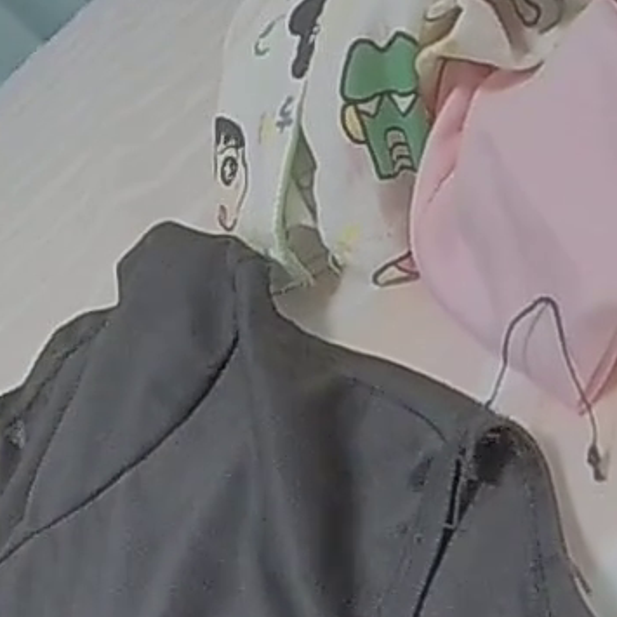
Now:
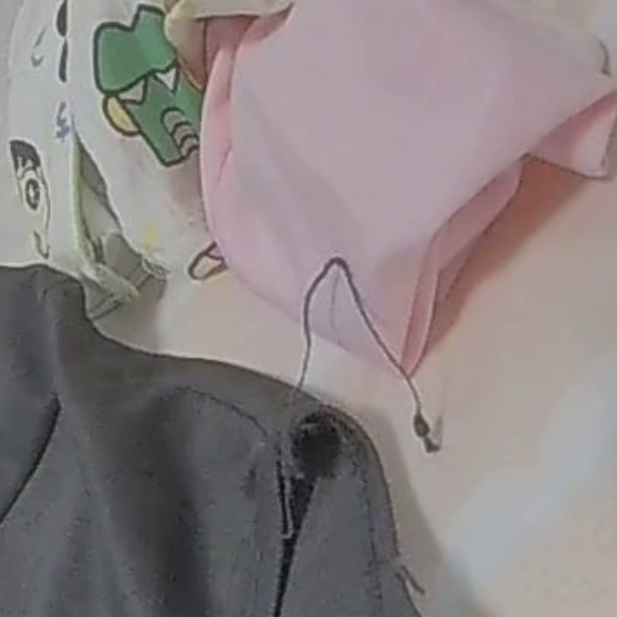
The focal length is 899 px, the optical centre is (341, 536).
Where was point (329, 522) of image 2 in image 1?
[489, 521]
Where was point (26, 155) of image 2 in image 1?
[231, 134]
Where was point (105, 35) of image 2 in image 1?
[358, 50]
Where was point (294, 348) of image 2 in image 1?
[480, 365]
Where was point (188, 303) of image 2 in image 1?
[365, 302]
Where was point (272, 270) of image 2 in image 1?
[468, 293]
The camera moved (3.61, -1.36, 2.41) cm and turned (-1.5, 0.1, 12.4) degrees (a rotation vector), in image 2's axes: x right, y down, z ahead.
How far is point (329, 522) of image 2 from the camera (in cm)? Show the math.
In image 1: (489, 521)
Lens distortion: small
Without the rotation = (489, 521) rotated by (1.5, -0.1, -12.4) degrees = (478, 466)
Shift in x = 478 - 329 = 149 px
Pixels from centre = 478 - 341 = 137 px
Depth = (focal length · move right - pixels from centre · move ahead) / shift = (899 · 3.61 - 137 · 2.41) / 149 = (3245.39 - 330.17) / 149 = 2915.22 / 149 = 19.6 cm
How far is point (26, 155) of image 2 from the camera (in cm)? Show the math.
In image 1: (231, 134)
Lens distortion: too large to triangulate
Depth ≈ 29.4 cm
